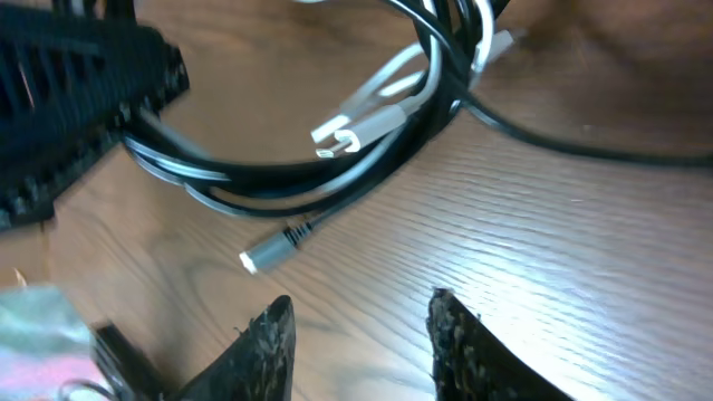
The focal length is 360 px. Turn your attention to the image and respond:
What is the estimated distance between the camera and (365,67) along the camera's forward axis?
0.21 m

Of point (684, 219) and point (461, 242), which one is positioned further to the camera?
point (461, 242)

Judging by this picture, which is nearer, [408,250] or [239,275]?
[408,250]

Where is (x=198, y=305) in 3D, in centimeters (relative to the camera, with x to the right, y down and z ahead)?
(-16.0, 10.6, 36.4)

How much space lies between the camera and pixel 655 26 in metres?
0.13

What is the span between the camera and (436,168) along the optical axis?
189mm

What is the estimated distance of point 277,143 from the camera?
0.873 ft

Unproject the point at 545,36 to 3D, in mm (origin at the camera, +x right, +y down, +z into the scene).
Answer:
(80, -70, 153)

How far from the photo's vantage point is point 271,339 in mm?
72

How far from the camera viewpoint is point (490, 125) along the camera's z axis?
17.1 centimetres

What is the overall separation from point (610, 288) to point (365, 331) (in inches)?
5.37

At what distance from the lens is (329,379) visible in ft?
0.83

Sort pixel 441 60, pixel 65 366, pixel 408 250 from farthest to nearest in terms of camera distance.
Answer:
pixel 65 366
pixel 408 250
pixel 441 60

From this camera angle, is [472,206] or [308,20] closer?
[472,206]

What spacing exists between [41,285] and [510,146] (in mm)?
979

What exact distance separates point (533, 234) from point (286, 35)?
0.667ft

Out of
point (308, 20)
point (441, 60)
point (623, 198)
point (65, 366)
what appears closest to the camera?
point (441, 60)

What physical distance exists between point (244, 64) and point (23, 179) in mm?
220

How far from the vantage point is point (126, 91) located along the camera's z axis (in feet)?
0.30

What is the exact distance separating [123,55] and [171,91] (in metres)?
0.01

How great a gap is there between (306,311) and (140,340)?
34.2cm

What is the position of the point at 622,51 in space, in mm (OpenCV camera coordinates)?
(102, -57, 138)

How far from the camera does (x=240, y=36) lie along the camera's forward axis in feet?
0.93
